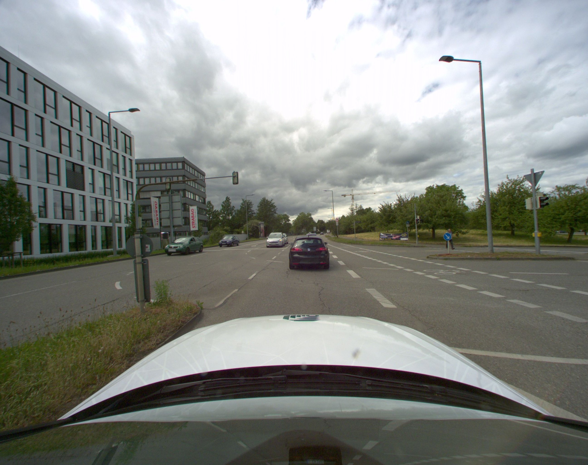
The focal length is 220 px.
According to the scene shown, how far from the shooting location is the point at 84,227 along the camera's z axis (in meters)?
26.1

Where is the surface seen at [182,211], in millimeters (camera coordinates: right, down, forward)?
(-11977, -2052, 22763)

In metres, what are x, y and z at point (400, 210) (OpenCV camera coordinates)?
(15.87, -3.21, 34.04)

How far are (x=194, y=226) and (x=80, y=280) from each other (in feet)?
101

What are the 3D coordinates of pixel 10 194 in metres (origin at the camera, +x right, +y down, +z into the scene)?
(-19.41, -2.43, 14.85)

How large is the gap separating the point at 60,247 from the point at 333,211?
40.7 meters

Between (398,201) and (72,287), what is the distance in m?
37.8

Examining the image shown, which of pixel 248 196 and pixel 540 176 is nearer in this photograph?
pixel 540 176

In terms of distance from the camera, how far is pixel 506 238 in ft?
91.5

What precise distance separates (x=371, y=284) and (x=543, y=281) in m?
4.81

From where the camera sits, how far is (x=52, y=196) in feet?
73.9

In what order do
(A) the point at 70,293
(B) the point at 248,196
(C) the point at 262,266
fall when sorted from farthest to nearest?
(B) the point at 248,196 → (C) the point at 262,266 → (A) the point at 70,293

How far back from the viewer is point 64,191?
23.8 metres

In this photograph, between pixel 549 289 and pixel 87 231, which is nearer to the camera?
pixel 549 289

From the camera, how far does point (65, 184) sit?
23910mm

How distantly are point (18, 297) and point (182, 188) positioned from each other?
52.0 meters

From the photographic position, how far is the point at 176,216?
2251 centimetres

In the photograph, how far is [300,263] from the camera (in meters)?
8.52

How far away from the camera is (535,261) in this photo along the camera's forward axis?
385 inches

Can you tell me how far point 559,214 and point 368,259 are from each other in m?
25.2

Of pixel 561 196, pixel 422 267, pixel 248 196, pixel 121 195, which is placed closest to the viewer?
pixel 422 267

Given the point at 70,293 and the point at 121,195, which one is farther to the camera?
the point at 121,195

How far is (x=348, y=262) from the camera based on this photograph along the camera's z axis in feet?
37.7
